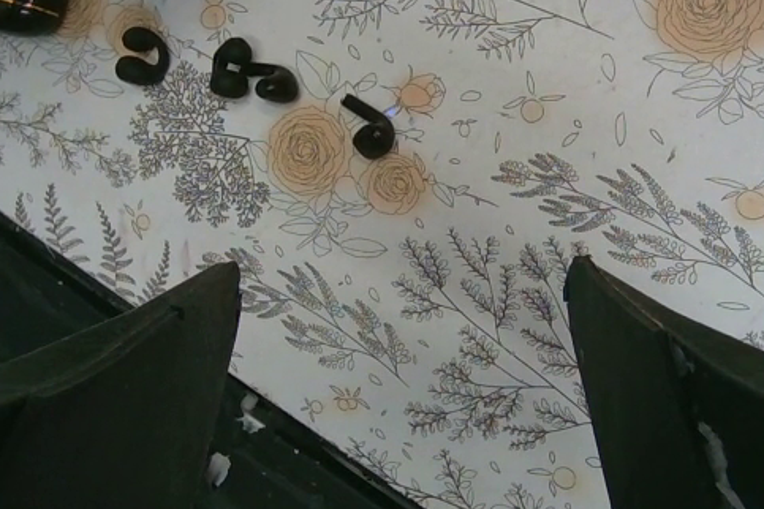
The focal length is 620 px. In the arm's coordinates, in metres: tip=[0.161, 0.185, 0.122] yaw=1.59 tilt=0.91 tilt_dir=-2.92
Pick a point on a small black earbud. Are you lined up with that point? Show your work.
Small black earbud: at (374, 141)
Spot straight below the gripper: (476, 246)
Error right in the image ≈ -0.040 m
Error up in the image ≈ 0.043 m
Image right, in the arm's axes = (cos(yaw), sin(yaw)) = (cos(1.59), sin(1.59)) = (-0.019, 1.000)
Image up, in the arm's axes = (-sin(yaw), cos(yaw)) = (-1.000, -0.019)
Move = error right × image right + error up × image up = -0.040 × (-0.019, 1.000) + 0.043 × (-1.000, -0.019) = (-0.042, -0.041) m
Goal = tip + move = (0.161, 0.185) + (-0.042, -0.041) = (0.119, 0.144) m
Distance to move = √((-0.042)² + (-0.041)²) = 0.059 m
Lined up (within 0.02 m)? 0.059 ≥ 0.02, so no
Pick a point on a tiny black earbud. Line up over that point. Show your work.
Tiny black earbud: at (230, 82)
Spot straight below the gripper: (476, 246)
Error right in the image ≈ -0.105 m
Error up in the image ≈ 0.070 m
Image right, in the arm's axes = (cos(yaw), sin(yaw)) = (cos(1.59), sin(1.59)) = (-0.019, 1.000)
Image up, in the arm's axes = (-sin(yaw), cos(yaw)) = (-1.000, -0.019)
Move = error right × image right + error up × image up = -0.105 × (-0.019, 1.000) + 0.070 × (-1.000, -0.019) = (-0.068, -0.106) m
Goal = tip + move = (0.161, 0.185) + (-0.068, -0.106) = (0.093, 0.079) m
Distance to move = √((-0.068)² + (-0.106)²) = 0.126 m
Already lined up (within 0.02 m)? 0.126 ≥ 0.02, so no
